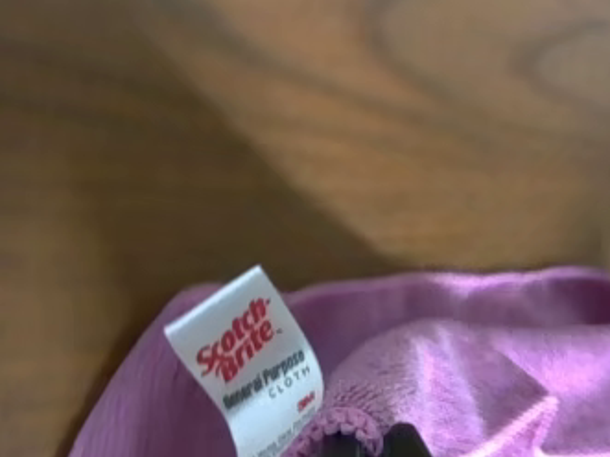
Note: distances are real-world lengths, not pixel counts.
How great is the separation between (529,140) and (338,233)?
135mm

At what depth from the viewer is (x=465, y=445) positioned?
0.547ft

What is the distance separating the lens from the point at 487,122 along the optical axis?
278mm

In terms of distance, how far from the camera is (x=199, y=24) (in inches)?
7.74

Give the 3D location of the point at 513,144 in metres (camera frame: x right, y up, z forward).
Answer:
(0.103, 0.041, 0.288)

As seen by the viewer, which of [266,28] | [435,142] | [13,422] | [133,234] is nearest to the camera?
[13,422]

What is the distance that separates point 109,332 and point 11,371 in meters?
0.025

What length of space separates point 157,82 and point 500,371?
142 mm

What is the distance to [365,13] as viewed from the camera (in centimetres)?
23.9

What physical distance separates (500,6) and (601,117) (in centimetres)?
10.3

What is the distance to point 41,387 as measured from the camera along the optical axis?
0.527 feet

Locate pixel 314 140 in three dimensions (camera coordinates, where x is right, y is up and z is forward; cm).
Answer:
(0.4, 3.1, 21.8)

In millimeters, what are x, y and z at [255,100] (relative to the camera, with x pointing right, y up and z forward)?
(-16, 43, 206)

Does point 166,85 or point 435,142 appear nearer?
point 166,85

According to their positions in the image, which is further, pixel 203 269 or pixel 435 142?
pixel 435 142

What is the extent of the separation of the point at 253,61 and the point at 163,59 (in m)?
0.032

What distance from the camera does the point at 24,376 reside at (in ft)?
0.521

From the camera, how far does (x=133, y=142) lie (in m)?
0.181

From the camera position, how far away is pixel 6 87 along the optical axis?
16.3 cm

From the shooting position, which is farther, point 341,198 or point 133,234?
point 341,198

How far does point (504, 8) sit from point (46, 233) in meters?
0.239

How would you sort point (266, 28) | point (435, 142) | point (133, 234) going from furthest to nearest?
1. point (435, 142)
2. point (266, 28)
3. point (133, 234)

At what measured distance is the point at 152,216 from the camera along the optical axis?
182 millimetres
